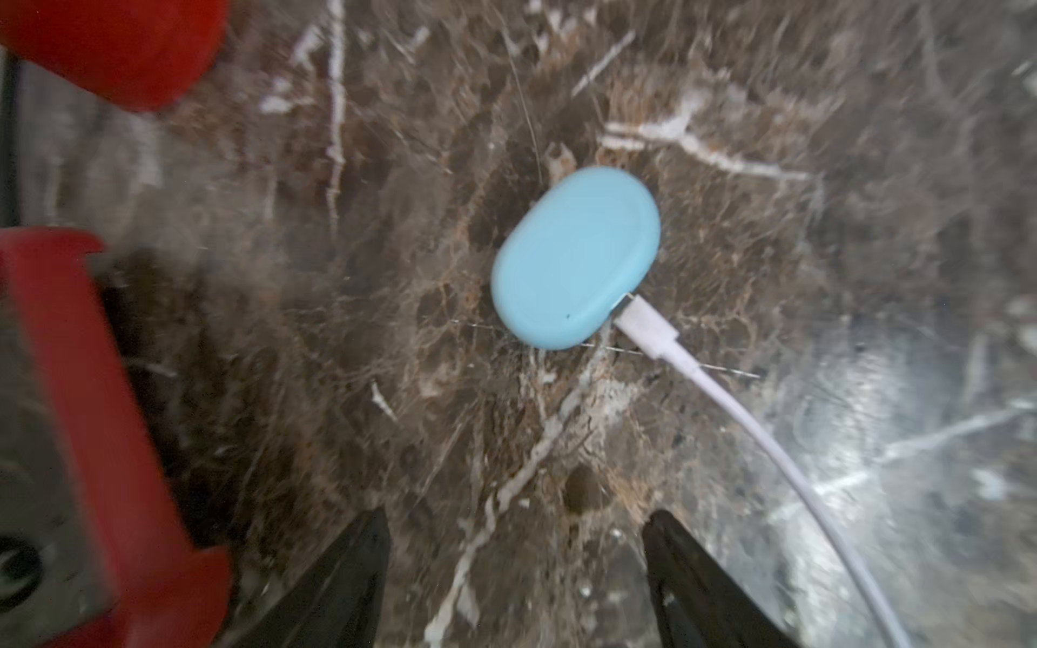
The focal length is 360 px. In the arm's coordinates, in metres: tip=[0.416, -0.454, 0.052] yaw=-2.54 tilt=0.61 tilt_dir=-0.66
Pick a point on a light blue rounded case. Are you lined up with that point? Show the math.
Light blue rounded case: at (578, 252)
Where the gripper would land if it went straight down: (535, 483)
Error right in the picture ~ 0.018 m
Error up in the picture ~ 0.072 m
Picture right, in the arm's axes = (cos(yaw), sin(yaw)) = (cos(-2.54), sin(-2.54)) = (-0.824, -0.566)
Picture up, in the arm's axes = (-sin(yaw), cos(yaw)) = (0.566, -0.824)
Move = error right * picture right + error up * picture up = 0.018 * (-0.824, -0.566) + 0.072 * (0.566, -0.824) = (0.026, -0.070) m
Target = tip + move = (0.416, -0.454) + (0.026, -0.070) = (0.442, -0.524) m
Distance to move = sqrt(0.026**2 + (-0.070)**2) = 0.075 m
Lined up (within 0.02 m)? 0.075 >= 0.02, so no
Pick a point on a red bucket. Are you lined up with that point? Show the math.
Red bucket: at (131, 50)
Where the gripper would land if it went straight down: (535, 483)
Error right in the picture ~ -0.169 m
Error up in the picture ~ 0.167 m
Picture right, in the arm's axes = (cos(yaw), sin(yaw)) = (cos(-2.54), sin(-2.54)) = (-0.824, -0.566)
Picture up, in the arm's axes = (-sin(yaw), cos(yaw)) = (0.566, -0.824)
Move = error right * picture right + error up * picture up = -0.169 * (-0.824, -0.566) + 0.167 * (0.566, -0.824) = (0.234, -0.042) m
Target = tip + move = (0.416, -0.454) + (0.234, -0.042) = (0.650, -0.496) m
Distance to move = sqrt(0.234**2 + (-0.042)**2) = 0.238 m
Lined up (within 0.02 m)? 0.238 >= 0.02, so no
